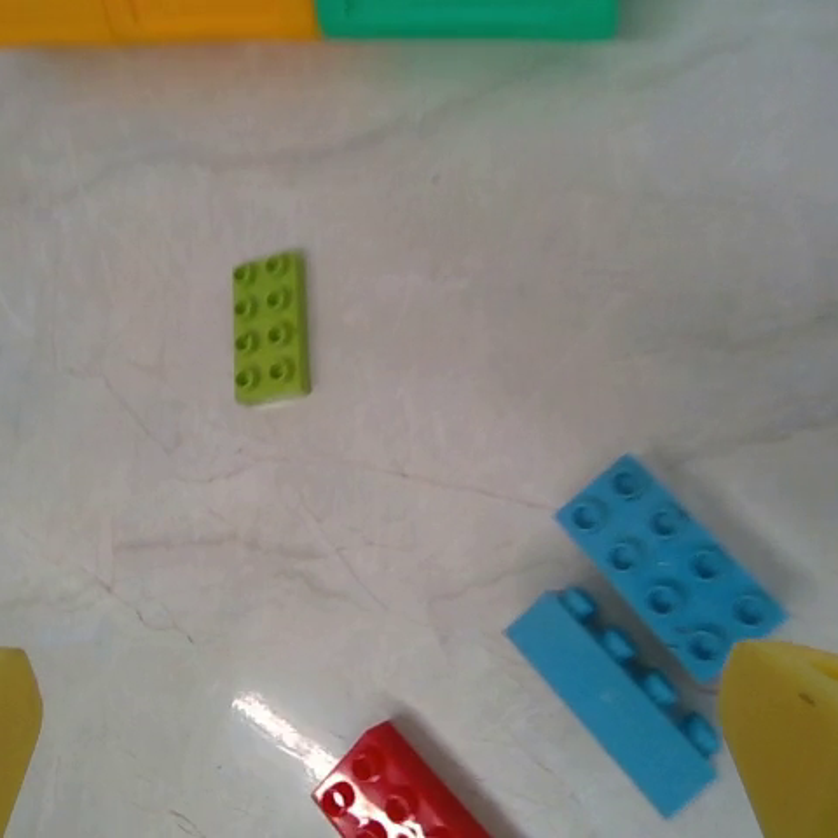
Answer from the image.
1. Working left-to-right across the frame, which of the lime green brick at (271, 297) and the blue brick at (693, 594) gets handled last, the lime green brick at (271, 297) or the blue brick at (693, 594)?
The blue brick.
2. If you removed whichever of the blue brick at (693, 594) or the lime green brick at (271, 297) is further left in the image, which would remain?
The blue brick.
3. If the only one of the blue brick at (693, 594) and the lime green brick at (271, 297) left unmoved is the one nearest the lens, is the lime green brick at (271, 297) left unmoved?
No.
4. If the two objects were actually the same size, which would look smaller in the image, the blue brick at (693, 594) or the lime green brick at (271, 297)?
The lime green brick.
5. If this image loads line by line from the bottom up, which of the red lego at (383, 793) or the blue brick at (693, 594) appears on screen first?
The red lego.
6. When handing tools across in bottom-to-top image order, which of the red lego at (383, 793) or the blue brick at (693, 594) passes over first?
The red lego.
